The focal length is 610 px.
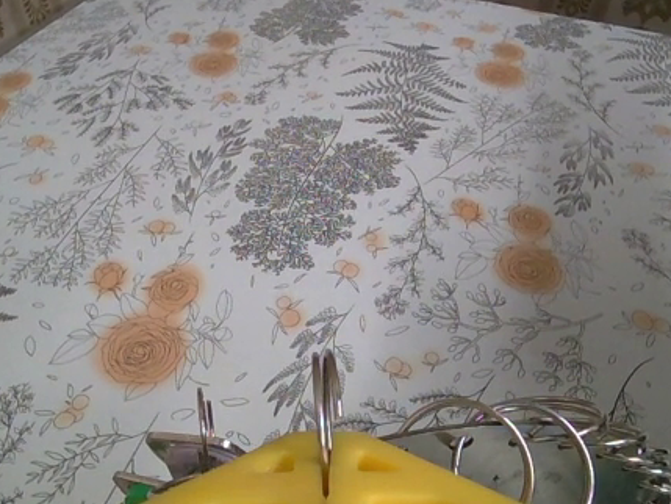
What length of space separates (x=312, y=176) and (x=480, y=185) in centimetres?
11.3

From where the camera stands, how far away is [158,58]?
505mm

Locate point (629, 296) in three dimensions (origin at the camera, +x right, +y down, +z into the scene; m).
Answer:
(0.165, 0.025, 0.348)

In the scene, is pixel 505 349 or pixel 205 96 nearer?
pixel 505 349

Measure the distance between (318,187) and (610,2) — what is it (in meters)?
0.42

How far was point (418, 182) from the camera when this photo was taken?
1.338ft

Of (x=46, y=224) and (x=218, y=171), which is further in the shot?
(x=218, y=171)

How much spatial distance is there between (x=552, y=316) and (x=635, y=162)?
168 mm

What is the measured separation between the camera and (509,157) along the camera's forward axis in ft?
1.41

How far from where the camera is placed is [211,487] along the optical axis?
0.07 meters

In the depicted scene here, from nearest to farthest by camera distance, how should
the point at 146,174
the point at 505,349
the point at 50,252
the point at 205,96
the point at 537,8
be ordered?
the point at 505,349
the point at 50,252
the point at 146,174
the point at 205,96
the point at 537,8

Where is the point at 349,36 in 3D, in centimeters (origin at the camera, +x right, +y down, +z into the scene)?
(1.3, -19.3, 54.3)

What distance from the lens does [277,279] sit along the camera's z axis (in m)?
0.34

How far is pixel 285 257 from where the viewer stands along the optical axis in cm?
35.6

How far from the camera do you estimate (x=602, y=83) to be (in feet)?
1.65

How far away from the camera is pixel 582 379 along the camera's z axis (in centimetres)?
30.9

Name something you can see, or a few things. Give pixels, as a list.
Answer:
- keyring (543, 446)

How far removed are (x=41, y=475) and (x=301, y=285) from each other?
157 millimetres
